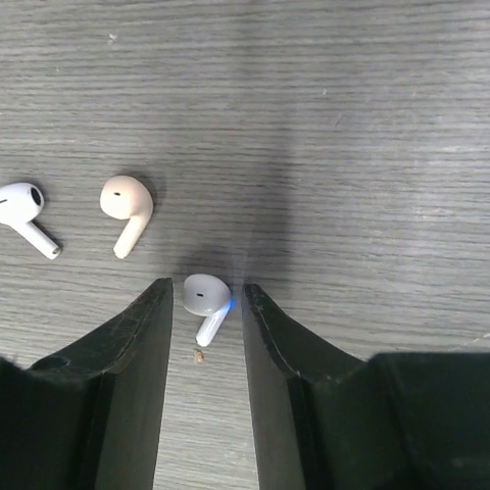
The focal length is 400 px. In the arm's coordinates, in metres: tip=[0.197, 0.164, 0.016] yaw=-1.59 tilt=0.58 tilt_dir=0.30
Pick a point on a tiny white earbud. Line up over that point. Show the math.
Tiny white earbud: pixel (202, 296)
Where the gripper would land: (205, 292)
Offset right in the image ≈ 0.000 m
Offset up in the image ≈ 0.000 m
Image right, in the arm's axes = (cos(yaw), sin(yaw)) = (cos(-1.59), sin(-1.59)) = (-0.019, -1.000)
Image up, in the arm's axes = (-sin(yaw), cos(yaw)) = (1.000, -0.019)
Move = offset right × image right + offset up × image up = 0.000 × (-0.019, -1.000) + 0.000 × (1.000, -0.019) = (0.000, 0.000) m
Goal = tip + move = (0.197, 0.164) + (0.000, 0.000) = (0.197, 0.164) m
Length of the move = √(0.000² + 0.000²) = 0.000 m
Lined up already (within 0.02 m)? 0.000 < 0.02, so yes
